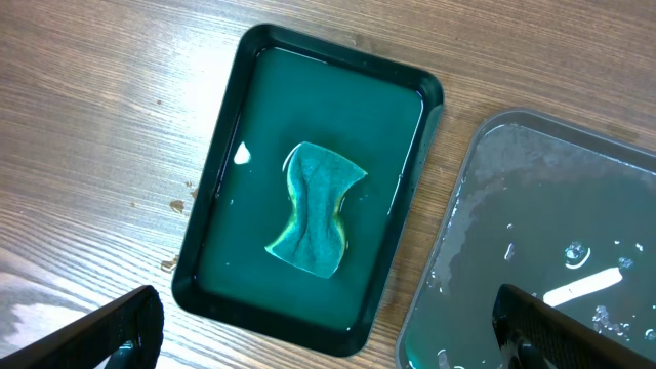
[request] The gripper needs to line up with the tray at (315, 92); what side-to-side move does that take in millimetres? Roughly is fine. Answer in a sentence.
[reply] Laterally, the tray at (315, 92) lies away from the gripper tips by 14 mm to the left.
[request] On which side, left or right, of the fingers is the sponge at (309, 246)? Tell me briefly.
[reply] Measured against the claw, the sponge lies left.
[request] Would the gripper still be short of the tray at (315, 92) after advancing 700 mm in the direction it points?
[reply] no
[request] how far forward along the gripper's pointing direction is the sponge relative to the finger tips
(in millimetres) Roughly is fine. Answer in a sentence.
[reply] The forward offset of the sponge from the gripper's fingertips along the gripper's pointing direction is 182 mm.
[request] Relative to the claw's center line in the wrist camera, how far up or down is the tray at (315, 92) in millimetres? Roughly is fine. Answer in a sentence.
[reply] For the arm to point straight at the tray at (315, 92), its up/down shift in the gripper's own frame is 10 mm up.
